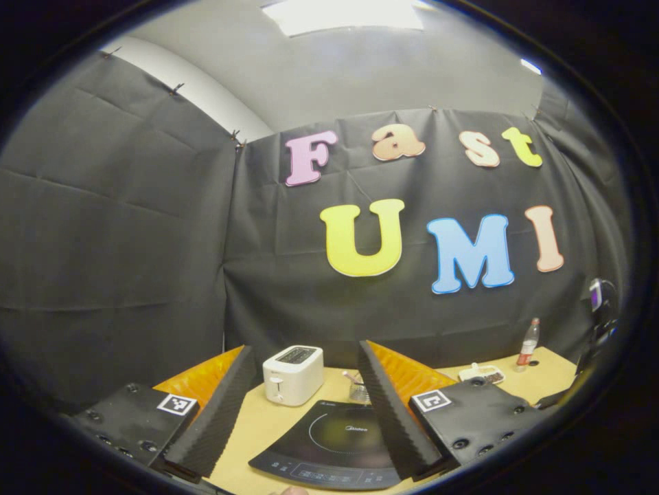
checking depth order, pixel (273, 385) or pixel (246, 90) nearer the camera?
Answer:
pixel (273, 385)
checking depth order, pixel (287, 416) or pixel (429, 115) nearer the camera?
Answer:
pixel (287, 416)
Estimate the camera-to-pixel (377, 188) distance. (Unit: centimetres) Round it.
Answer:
95 centimetres
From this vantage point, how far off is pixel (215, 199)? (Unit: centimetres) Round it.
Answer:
105 centimetres
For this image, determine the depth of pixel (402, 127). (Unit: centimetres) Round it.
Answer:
99 centimetres
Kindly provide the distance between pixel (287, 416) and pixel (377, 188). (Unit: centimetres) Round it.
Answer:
105 centimetres
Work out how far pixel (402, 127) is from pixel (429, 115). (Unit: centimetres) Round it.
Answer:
23 centimetres
